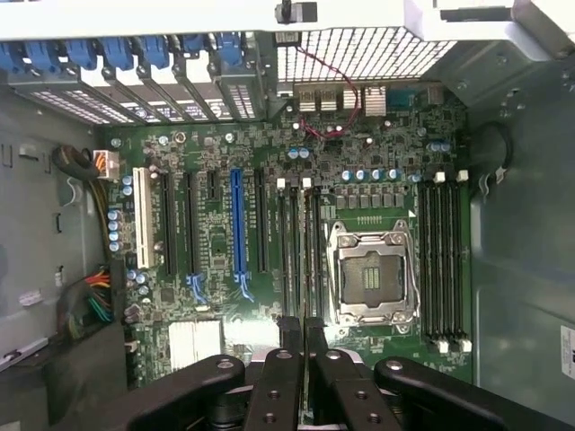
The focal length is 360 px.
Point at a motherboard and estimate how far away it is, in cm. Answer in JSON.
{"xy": [246, 224], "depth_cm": 31.7}
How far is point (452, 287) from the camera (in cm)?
32.1
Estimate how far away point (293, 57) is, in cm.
23.0
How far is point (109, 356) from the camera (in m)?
0.270
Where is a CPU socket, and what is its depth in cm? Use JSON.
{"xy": [374, 291], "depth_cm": 31.9}
